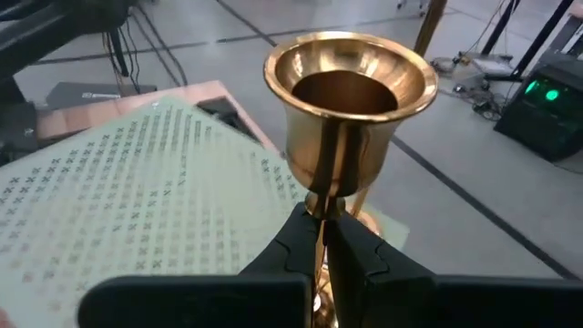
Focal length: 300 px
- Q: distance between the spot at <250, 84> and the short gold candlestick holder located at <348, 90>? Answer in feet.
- About 7.0 feet apart.
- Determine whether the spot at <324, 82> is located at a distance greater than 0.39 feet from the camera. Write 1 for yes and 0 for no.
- 0
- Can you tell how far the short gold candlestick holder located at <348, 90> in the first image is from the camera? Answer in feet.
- 0.3 feet, roughly.
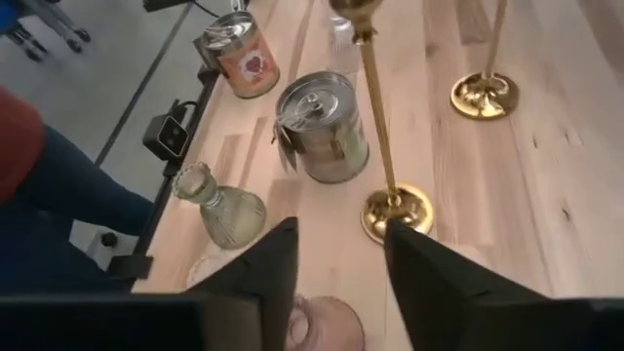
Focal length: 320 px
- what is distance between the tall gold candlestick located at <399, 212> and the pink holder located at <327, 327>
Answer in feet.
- approx 0.4 feet
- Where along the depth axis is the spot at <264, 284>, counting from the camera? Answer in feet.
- 0.2 feet from the camera.
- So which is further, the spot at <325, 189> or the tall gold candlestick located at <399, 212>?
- I'd go with the spot at <325, 189>.
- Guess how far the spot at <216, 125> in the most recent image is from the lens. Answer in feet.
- Its depth is about 1.5 feet.
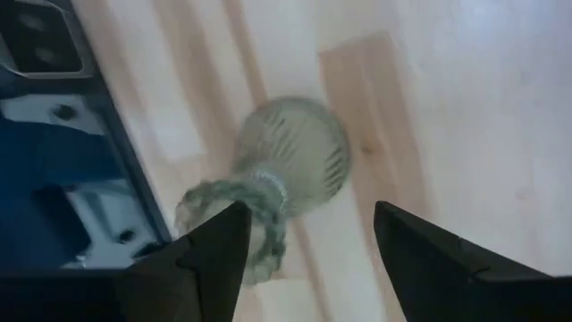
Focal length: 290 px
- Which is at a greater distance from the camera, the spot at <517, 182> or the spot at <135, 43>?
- My answer is the spot at <135, 43>.
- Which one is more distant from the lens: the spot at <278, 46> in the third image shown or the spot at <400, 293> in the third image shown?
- The spot at <278, 46> in the third image shown.
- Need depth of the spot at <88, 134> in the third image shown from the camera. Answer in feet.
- Its depth is about 0.7 feet.
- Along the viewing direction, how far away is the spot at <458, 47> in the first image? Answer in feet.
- Around 9.4 feet.
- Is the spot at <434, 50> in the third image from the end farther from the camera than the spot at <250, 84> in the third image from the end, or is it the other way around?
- The spot at <434, 50> in the third image from the end.
